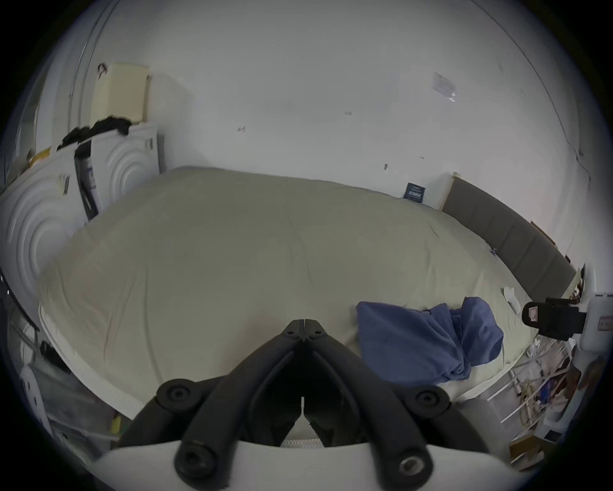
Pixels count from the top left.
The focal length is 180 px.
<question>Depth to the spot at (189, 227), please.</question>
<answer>44.4 cm</answer>
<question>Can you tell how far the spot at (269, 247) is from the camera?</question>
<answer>43.9 cm</answer>
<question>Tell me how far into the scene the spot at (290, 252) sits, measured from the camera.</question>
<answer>43.8 cm</answer>
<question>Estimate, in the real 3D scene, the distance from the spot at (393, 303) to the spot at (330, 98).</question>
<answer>113.6 cm</answer>
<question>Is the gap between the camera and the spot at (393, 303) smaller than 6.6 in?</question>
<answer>nope</answer>
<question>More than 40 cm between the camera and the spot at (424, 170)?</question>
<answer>yep</answer>
